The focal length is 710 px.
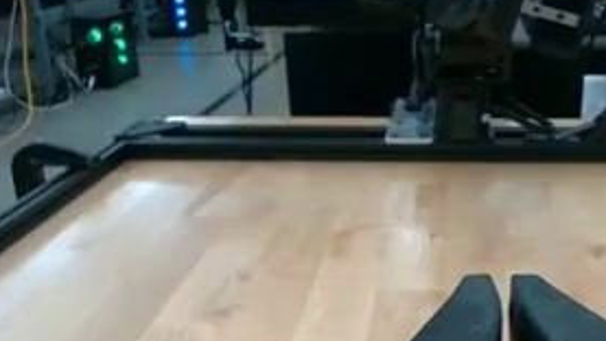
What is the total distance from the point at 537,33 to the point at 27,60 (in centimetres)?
455.5

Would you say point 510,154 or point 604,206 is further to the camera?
point 510,154

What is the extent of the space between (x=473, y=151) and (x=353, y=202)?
168 mm

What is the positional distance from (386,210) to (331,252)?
0.096 metres

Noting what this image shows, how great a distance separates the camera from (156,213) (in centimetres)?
69.9

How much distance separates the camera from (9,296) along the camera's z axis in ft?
1.841

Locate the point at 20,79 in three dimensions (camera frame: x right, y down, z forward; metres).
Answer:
(-1.748, -0.569, 4.928)

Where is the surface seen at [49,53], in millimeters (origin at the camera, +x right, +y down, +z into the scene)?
(-1529, -717, 4775)

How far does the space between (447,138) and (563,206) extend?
6.81 inches

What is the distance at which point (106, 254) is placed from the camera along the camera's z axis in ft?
2.033

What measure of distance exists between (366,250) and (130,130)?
44.7 centimetres

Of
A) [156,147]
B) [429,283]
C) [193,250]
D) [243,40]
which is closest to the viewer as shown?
[429,283]

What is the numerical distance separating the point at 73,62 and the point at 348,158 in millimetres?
4426

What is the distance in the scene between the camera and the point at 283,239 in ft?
2.021

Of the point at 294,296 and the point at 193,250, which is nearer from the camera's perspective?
the point at 294,296

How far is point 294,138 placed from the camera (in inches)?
33.69

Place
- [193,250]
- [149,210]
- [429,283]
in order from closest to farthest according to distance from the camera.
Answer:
[429,283]
[193,250]
[149,210]

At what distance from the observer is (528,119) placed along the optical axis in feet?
2.627

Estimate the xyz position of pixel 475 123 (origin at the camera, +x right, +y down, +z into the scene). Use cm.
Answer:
(18.8, -5.1, 75.4)

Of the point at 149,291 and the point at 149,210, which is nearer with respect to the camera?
the point at 149,291

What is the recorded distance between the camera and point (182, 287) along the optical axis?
1.798 feet

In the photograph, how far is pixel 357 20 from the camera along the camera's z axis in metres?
1.163

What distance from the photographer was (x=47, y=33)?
15.657ft
